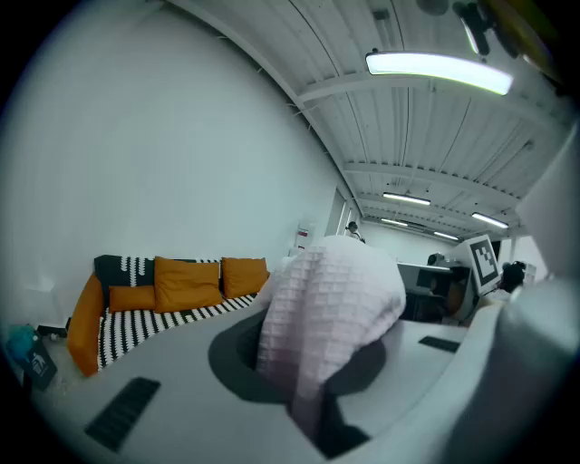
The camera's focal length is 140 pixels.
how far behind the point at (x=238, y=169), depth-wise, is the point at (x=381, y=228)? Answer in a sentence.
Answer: Behind the point at (x=238, y=169), at a greater camera distance, sits the point at (x=381, y=228), by 3.36 meters.
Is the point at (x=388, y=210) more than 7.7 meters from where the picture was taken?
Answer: no
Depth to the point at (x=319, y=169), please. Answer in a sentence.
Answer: The camera depth at the point at (x=319, y=169) is 2.37 meters.
